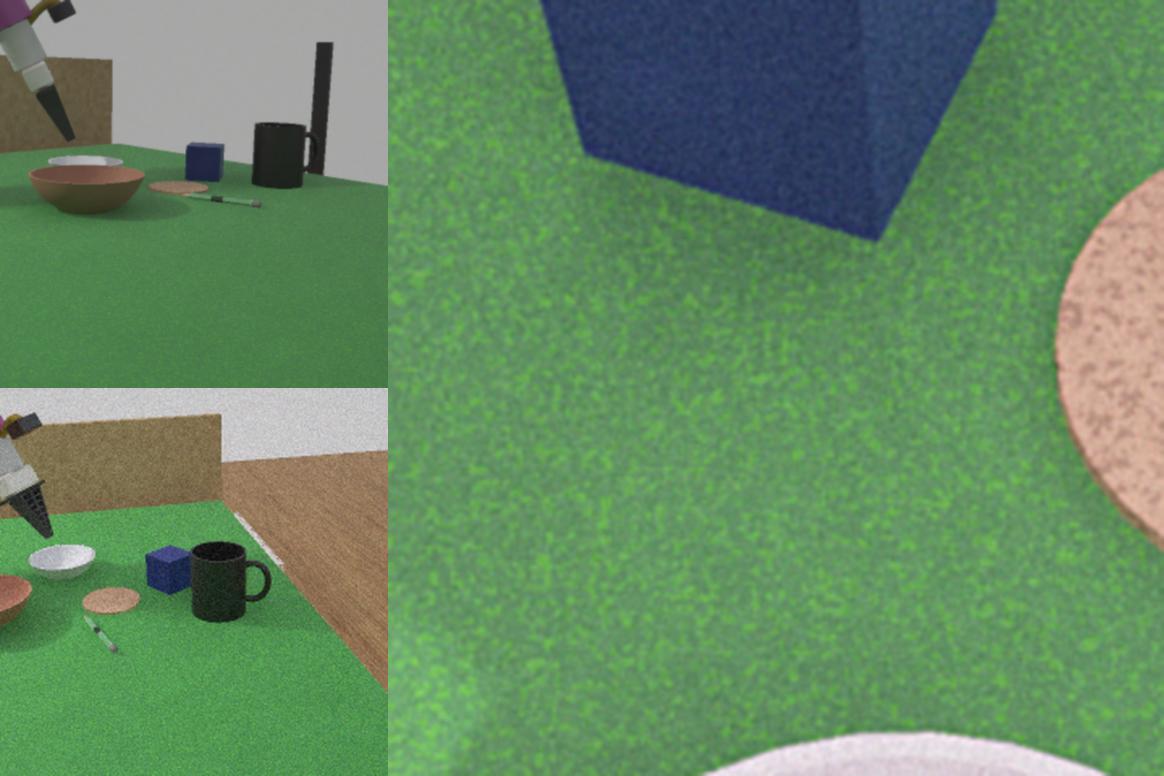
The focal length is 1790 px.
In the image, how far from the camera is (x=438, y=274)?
30.8cm

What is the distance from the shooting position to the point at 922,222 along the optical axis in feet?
0.998

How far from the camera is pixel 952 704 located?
0.837 feet

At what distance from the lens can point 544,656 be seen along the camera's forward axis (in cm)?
26.6

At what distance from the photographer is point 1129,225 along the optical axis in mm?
295

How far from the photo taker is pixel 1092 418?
0.902 feet
